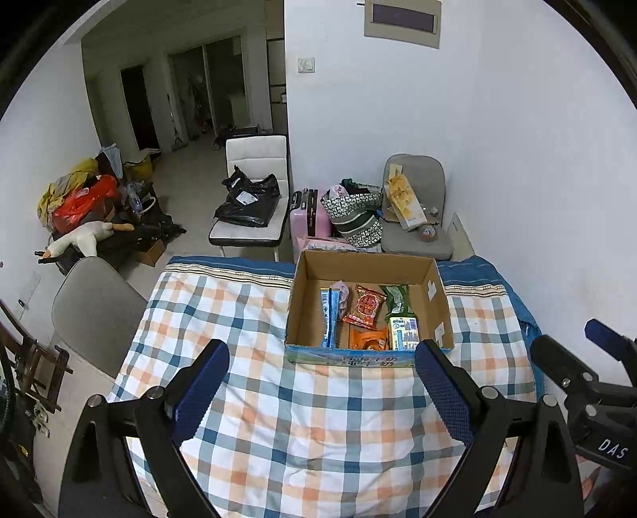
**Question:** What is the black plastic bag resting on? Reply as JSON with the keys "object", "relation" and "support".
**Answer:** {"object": "black plastic bag", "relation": "on", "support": "white chair"}

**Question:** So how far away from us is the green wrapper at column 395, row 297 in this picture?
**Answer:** 57.3cm

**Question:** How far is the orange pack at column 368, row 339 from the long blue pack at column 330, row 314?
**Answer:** 10.0cm

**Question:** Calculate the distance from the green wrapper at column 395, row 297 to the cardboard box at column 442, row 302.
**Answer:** 11.8cm

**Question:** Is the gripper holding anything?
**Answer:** No, none of the black robot parts in view is visibly holding anything.

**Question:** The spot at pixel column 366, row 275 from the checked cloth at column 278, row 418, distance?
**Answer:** 41.3cm

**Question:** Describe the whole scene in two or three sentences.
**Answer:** A table covered with a checked cloth stands in a white-walled room, with an open cardboard box of colourful packets on it. Behind the table are chairs with bags and other items on them, and a pile of belongings sits to the left. Black robot arms reach in from the lower part of the view.

